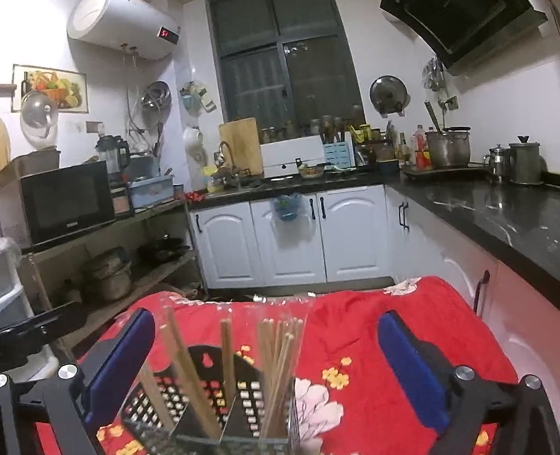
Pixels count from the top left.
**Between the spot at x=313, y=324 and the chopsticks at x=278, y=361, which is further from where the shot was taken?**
spot at x=313, y=324

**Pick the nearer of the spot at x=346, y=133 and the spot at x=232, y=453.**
spot at x=232, y=453

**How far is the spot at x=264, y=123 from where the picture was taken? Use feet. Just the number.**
7.4

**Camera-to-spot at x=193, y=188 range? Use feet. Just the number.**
6.8

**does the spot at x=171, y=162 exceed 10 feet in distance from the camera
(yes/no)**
no

